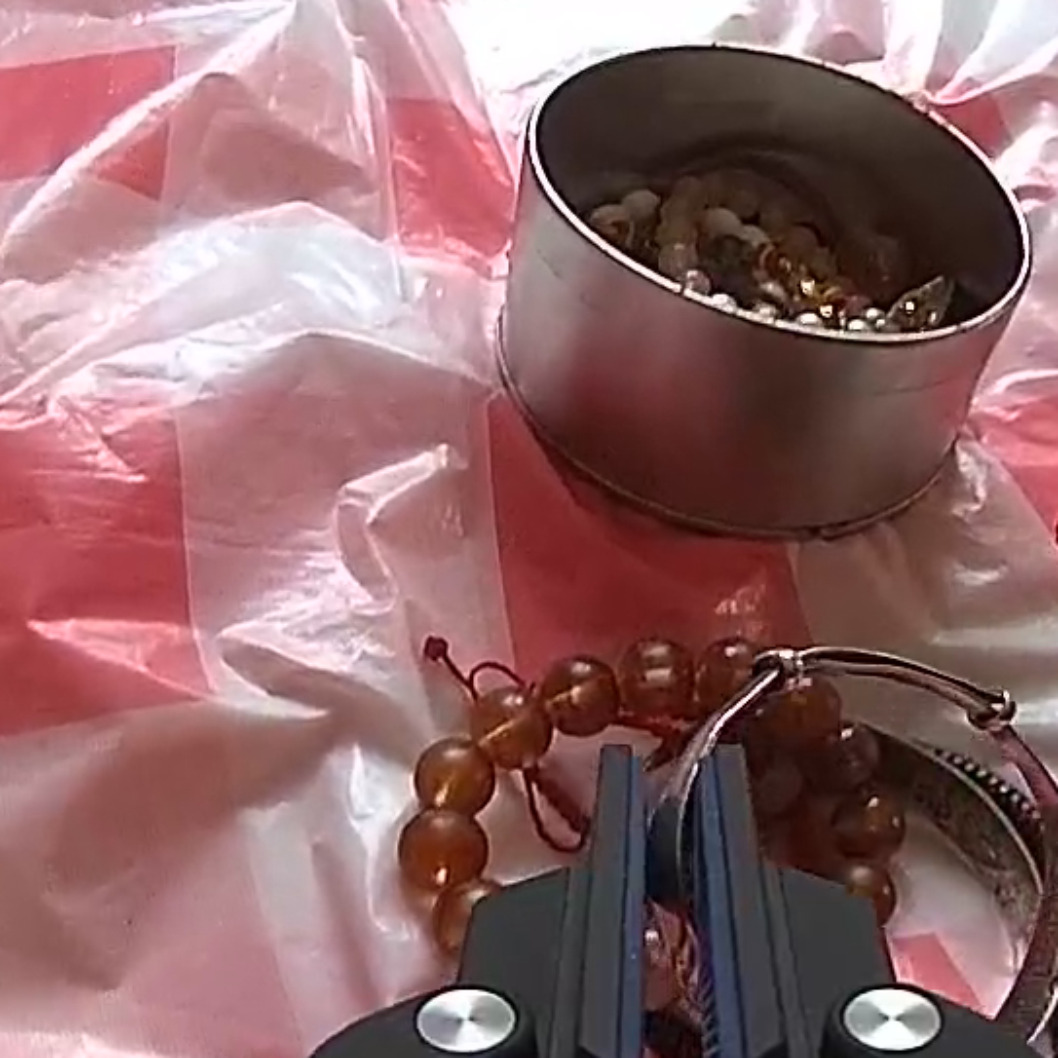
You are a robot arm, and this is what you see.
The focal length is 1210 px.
If this image were projected onto a see-through screen, is the round metal tin near (758, 380) on the left or right for viewers on the projector's side?
A: right
B: left
Answer: A
Would the round metal tin near (758, 380) be left of centre in a horizontally flipped copy of this image?
A: yes
B: no
Answer: A
